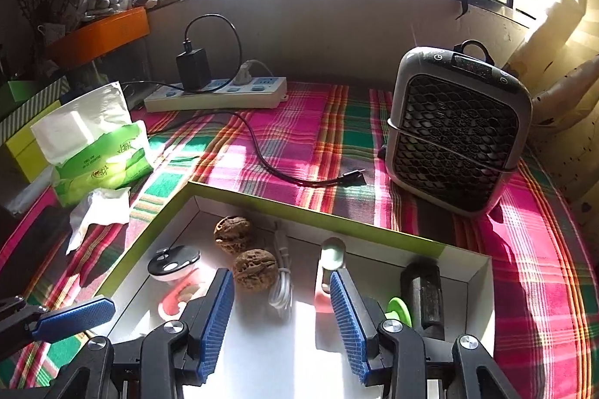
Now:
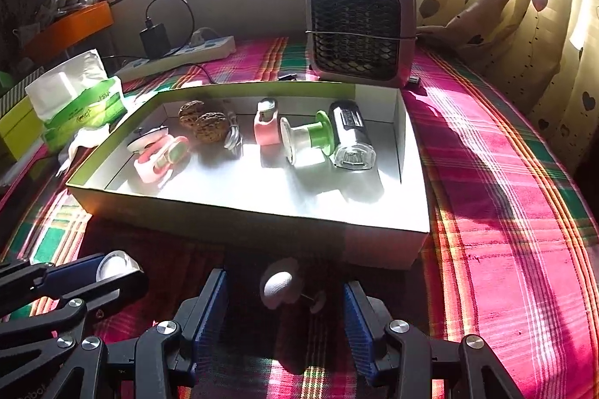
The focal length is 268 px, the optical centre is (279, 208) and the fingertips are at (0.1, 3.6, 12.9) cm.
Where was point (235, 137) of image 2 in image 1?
[285, 294]
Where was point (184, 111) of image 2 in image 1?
[222, 232]
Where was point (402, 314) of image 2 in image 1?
out of view
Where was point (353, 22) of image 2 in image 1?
[451, 131]
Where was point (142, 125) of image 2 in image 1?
[168, 230]
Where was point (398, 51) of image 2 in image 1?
[495, 184]
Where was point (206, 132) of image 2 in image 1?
[248, 284]
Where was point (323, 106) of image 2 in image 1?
[399, 261]
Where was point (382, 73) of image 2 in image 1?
[469, 203]
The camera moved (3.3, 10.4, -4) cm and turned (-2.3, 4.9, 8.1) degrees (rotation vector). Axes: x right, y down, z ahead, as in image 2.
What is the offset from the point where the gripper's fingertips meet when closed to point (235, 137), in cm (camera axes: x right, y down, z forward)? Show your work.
Match in image 1: (285, 294)
Lens distortion: small
With the camera's turn undone = (285, 294) rotated by (2.3, -4.9, -8.1) degrees = (273, 282)
Parallax in y = 282 - 137 = 145 px
Pixels from centre = 282 - 208 = 74 px
Depth = (focal length * move down - pixels from centre * move ahead) / parallax = (268 * 10.4 - 74 * (-4)) / 145 = (2787.2 - (-296)) / 145 = 3083.2 / 145 = 21.3 cm
Right of the camera ≈ -3.6 cm
Down from the camera ≈ -5.9 cm
From the fingertips = (right, down, depth) - fingertips = (-3.6, -5.9, 21.3) - (0.1, 3.6, 12.9) = (-3.7, -9.5, 8.4) cm
Between the fingers? no
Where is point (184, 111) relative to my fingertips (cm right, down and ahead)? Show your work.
Match in image 1: (222, 232)
Lens distortion: too large to triangulate
Estimated depth ≈ 22.0 cm
Right of the camera ≈ -8.6 cm
Down from the camera ≈ -8.8 cm
From the fingertips = (right, down, depth) - fingertips = (-8.6, -8.8, 22.0) - (0.1, 3.6, 12.9) = (-8.7, -12.4, 9.1) cm
Between the fingers? no
